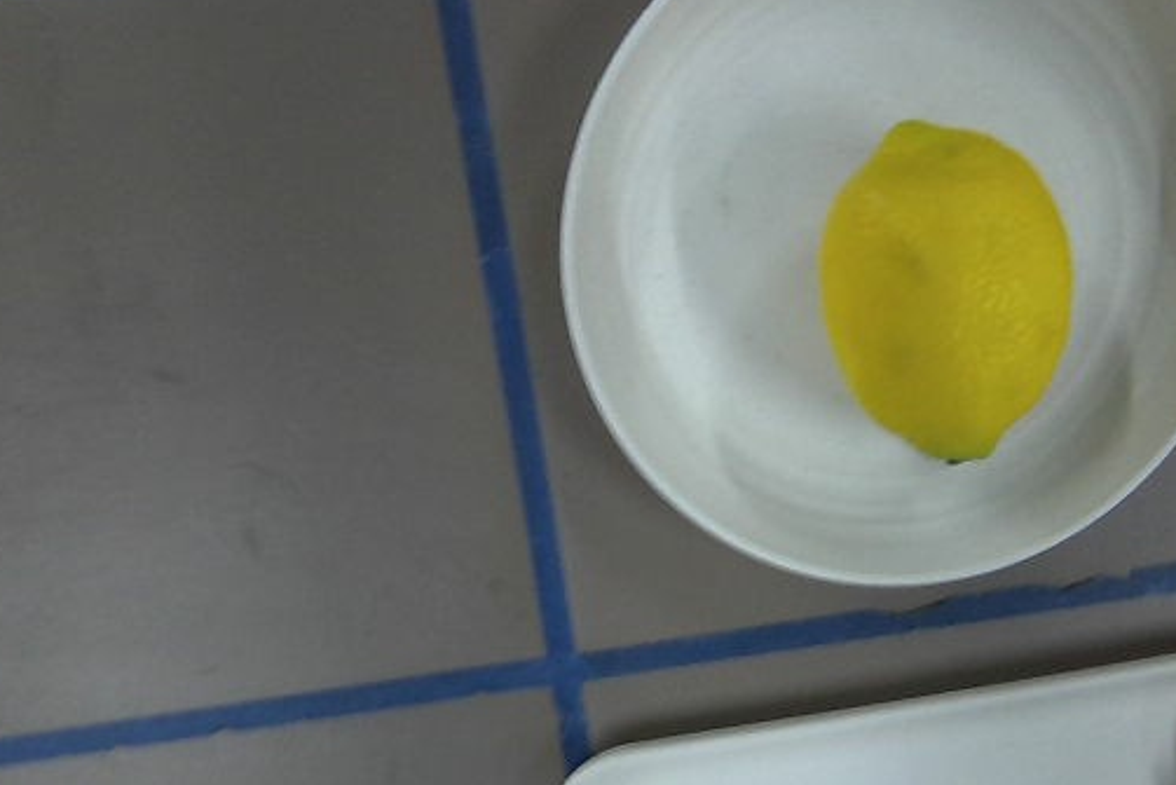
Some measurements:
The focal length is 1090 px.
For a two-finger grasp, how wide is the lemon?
0.063 m

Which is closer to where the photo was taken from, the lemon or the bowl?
the lemon

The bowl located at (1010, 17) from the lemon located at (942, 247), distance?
0.093 m

